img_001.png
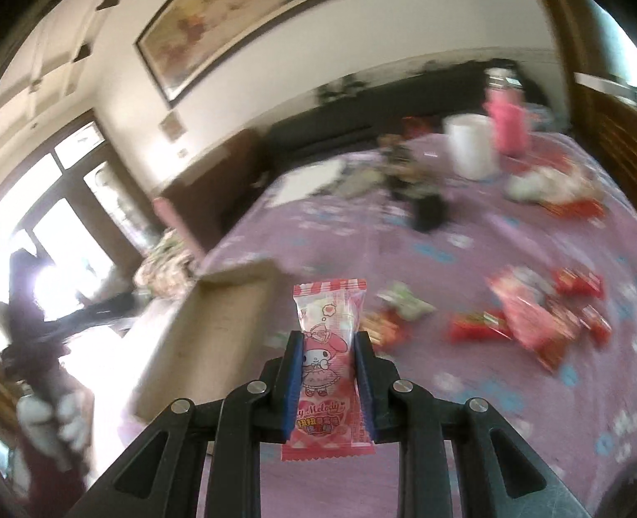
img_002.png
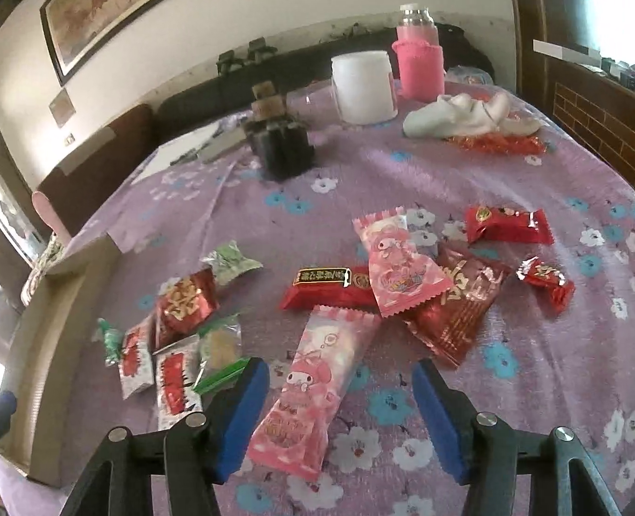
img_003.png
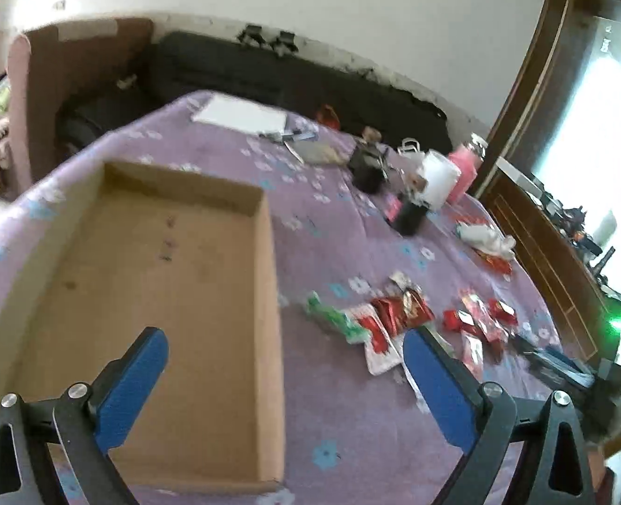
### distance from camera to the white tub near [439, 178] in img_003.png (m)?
0.52 meters.

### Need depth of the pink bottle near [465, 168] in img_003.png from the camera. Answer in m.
It's 0.59 meters away.

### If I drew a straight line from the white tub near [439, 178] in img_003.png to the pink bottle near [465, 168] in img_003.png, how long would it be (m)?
I'd say 0.14 meters.

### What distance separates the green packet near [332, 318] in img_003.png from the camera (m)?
It's roughly 0.26 meters from the lens.

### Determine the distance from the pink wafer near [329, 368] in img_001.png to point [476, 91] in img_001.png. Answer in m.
Looks like 1.53 meters.

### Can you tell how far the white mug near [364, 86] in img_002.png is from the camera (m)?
Close to 0.34 meters.

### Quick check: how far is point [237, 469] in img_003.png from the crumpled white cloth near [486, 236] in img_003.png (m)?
They're about 0.54 meters apart.

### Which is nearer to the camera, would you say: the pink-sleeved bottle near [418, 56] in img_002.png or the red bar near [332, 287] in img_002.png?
The red bar is nearer.

